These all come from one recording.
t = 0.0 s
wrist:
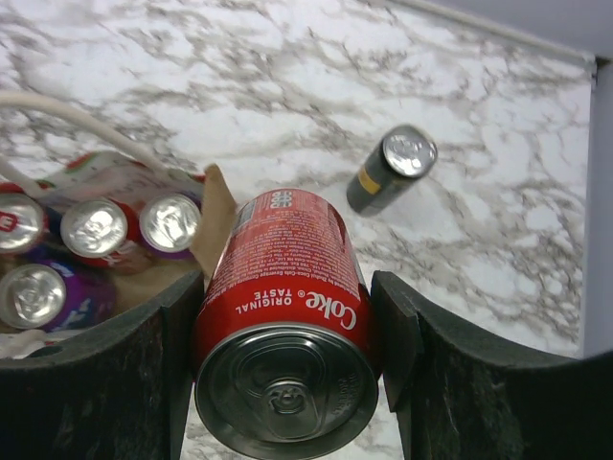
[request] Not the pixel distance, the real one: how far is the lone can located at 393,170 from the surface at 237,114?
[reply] Roughly 0.243 metres.
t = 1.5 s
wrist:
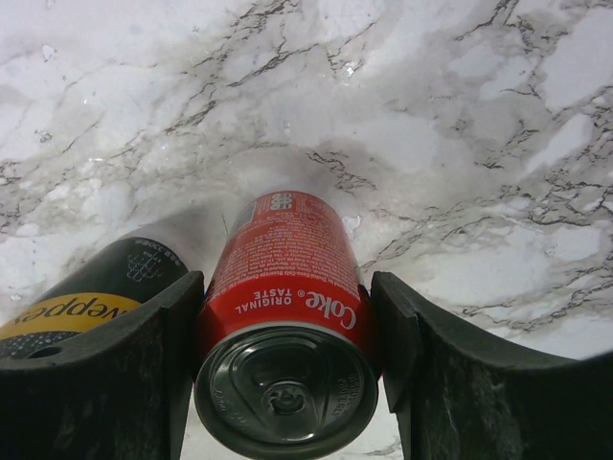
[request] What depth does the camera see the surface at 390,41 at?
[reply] Roughly 0.182 metres.
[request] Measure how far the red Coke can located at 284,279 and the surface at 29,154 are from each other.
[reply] Roughly 0.170 metres.
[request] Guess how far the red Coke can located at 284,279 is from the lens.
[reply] Roughly 0.113 metres.
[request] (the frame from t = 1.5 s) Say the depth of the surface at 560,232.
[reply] Roughly 0.222 metres.
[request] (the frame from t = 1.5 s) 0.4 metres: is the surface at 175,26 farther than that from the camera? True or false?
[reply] False.
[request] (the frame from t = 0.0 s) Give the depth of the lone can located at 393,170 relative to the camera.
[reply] Roughly 0.359 metres.
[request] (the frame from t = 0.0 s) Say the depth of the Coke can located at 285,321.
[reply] Roughly 0.102 metres.
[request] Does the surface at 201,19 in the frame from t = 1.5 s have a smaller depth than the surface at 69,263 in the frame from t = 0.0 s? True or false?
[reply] True.
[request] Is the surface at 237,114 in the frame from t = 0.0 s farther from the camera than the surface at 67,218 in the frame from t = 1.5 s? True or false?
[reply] True.
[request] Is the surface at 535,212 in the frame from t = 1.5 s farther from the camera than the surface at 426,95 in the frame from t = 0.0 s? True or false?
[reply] False.
